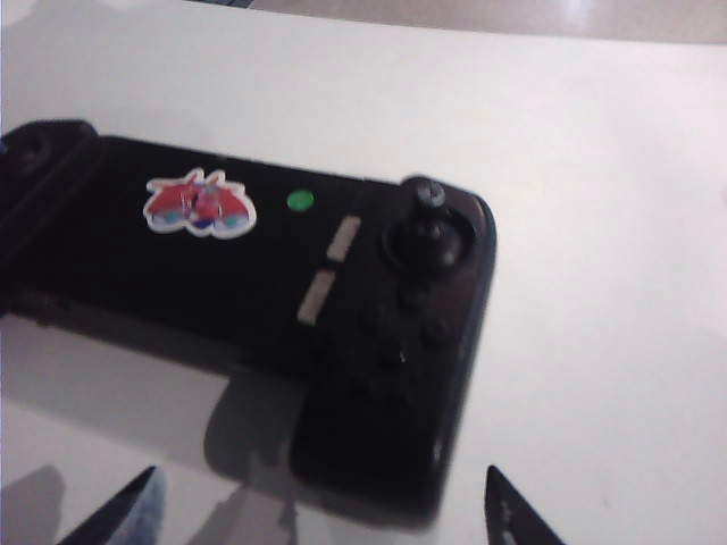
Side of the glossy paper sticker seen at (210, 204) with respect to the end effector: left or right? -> left
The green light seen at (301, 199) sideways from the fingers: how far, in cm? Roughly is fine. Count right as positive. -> -2
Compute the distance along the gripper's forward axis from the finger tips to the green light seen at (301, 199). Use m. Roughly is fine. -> 0.11
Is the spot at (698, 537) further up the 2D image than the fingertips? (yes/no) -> No.
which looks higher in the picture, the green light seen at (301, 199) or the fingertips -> The green light seen at (301, 199).
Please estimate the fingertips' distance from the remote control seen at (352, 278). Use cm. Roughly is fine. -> 7
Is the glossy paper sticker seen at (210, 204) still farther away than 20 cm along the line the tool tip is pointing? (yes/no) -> No.
